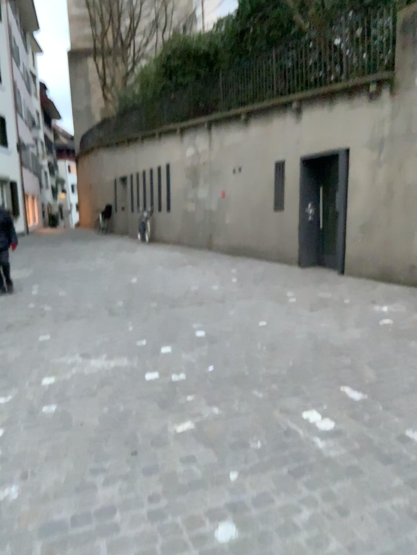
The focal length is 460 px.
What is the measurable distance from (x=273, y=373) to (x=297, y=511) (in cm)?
159

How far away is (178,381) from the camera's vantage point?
3.42 m

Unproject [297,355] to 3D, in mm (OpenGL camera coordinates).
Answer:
(738, -691, -3803)

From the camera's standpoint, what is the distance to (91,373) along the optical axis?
3715 millimetres

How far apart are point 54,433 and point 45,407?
17.1 inches

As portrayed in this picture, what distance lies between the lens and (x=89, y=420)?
2.88 metres

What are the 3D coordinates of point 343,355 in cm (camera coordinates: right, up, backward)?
(109, -68, -372)

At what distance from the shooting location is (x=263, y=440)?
2479 mm

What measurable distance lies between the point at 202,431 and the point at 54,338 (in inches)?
104

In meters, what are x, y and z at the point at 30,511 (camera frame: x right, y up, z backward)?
(-0.77, -1.04, -2.01)

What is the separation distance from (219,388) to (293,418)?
26.8 inches

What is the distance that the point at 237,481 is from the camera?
2.12 metres

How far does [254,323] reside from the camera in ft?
15.6

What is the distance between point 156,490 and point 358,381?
5.50ft

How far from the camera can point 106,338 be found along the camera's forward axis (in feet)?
15.2

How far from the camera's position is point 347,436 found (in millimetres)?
2461

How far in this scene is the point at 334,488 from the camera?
2027 mm
